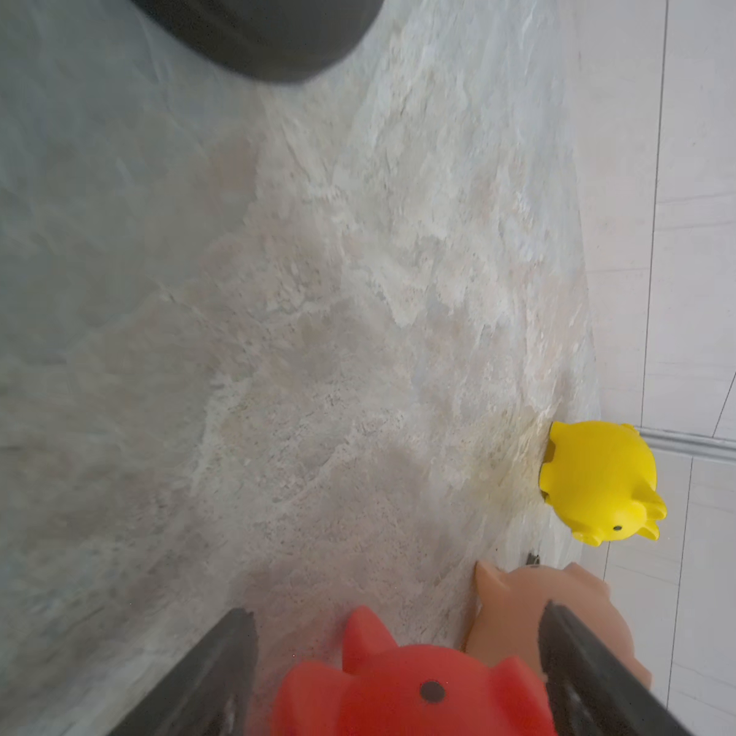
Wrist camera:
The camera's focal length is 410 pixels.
Question: Suppose two copies of the peach piggy bank at (515, 594) slid sideways at the same speed in opposite directions. Which way, left or right, is the one that exits the photo last going?
Answer: left

Question: If the two objects were slid sideways until they lined up along the camera's line of sight, which would block the other from view, the peach piggy bank at (515, 594) or the yellow piggy bank at (597, 479)?
Answer: the peach piggy bank

Question: Would turning the camera to the left make the yellow piggy bank at (597, 479) drift toward the edge of the frame?
Answer: yes

Question: If this photo were flipped upside down, would the yellow piggy bank at (597, 479) appear above the peach piggy bank at (515, 594)?
Answer: no

Question: If I nudge the yellow piggy bank at (597, 479) horizontally to decrease its separation from the gripper, does it move right or left?
Answer: left

